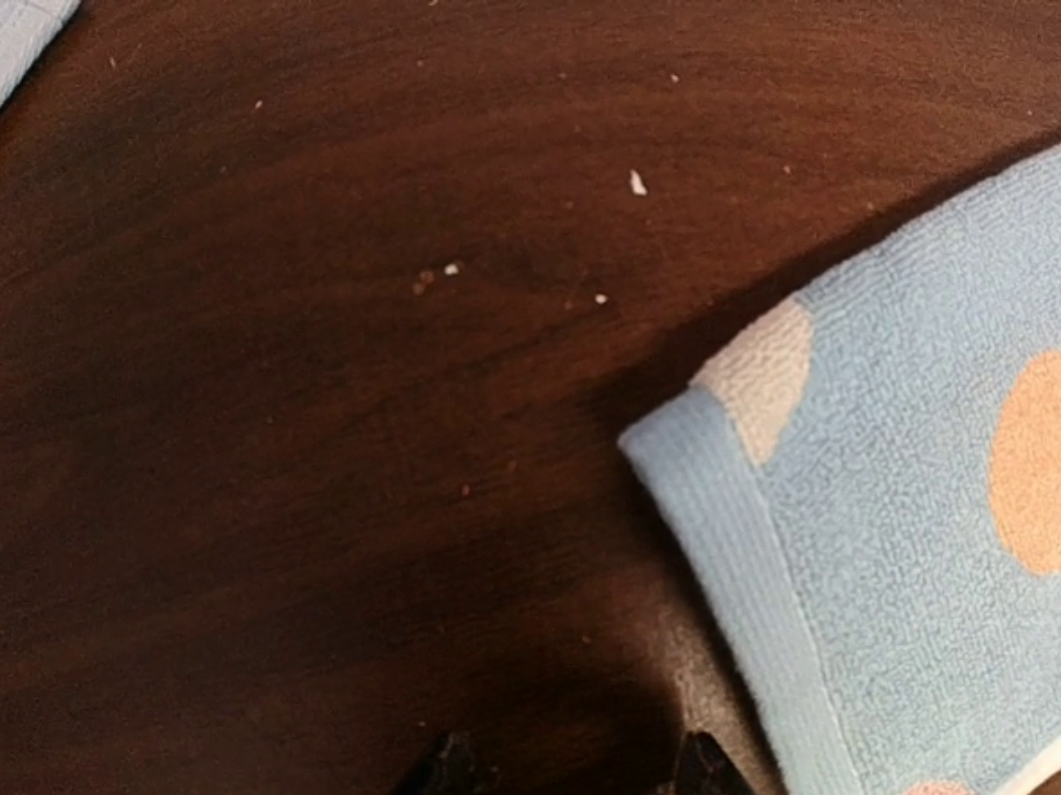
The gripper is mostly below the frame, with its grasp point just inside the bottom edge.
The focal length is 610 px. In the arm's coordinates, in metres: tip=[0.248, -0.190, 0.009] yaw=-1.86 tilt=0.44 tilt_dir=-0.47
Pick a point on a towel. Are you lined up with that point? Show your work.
Towel: at (883, 477)
Where the gripper would land: (569, 754)
Gap right in the picture ≈ 0.053 m
Gap up in the picture ≈ 0.049 m
Picture right, in the arm's axes = (cos(yaw), sin(yaw)) = (cos(-1.86), sin(-1.86)) = (-0.285, -0.958)
Picture up, in the arm's axes = (-sin(yaw), cos(yaw)) = (0.958, -0.285)
Move = gap right * picture right + gap up * picture up = 0.053 * (-0.285, -0.958) + 0.049 * (0.958, -0.285) = (0.032, -0.065) m
New position = tip + move = (0.248, -0.190) + (0.032, -0.065) = (0.280, -0.255) m
Length of the move = sqrt(0.032^2 + (-0.065)^2) = 0.072 m
Lined up (within 0.02 m)? 0.072 >= 0.02, so no
